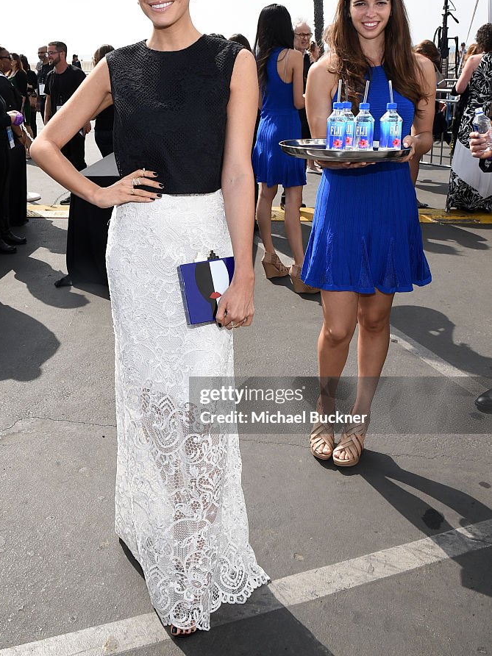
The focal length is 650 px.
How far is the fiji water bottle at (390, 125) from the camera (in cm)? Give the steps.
Edges: (391, 102), (390, 148)
Actual span ≈ 19.8 cm
Apparent span = √((391 − 390)² + (148 − 102)²) = 46 px
Depth = focal length × actual span / apparent span = 650 × 19.8 / 46 = 279.8 cm
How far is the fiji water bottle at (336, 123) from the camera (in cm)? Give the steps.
Edges: (337, 102), (334, 149)
Actual span ≈ 20.6 cm
Apparent span = √((337 − 334)² + (149 − 102)²) = 47 px
Depth = focal length × actual span / apparent span = 650 × 20.6 / 47 = 284.9 cm
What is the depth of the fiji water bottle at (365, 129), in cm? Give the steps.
Edges: (365, 102), (363, 150)
Actual span ≈ 20.3 cm
Apparent span = √((365 − 363)² + (150 − 102)²) = 48 px
Depth = focal length × actual span / apparent span = 650 × 20.3 / 48 = 274.9 cm
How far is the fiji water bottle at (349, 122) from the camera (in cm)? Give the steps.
Edges: (349, 102), (349, 150)
Actual span ≈ 20.7 cm
Apparent span = 150 − 102 = 48 px
Depth = focal length × actual span / apparent span = 650 × 20.7 / 48 = 280.3 cm
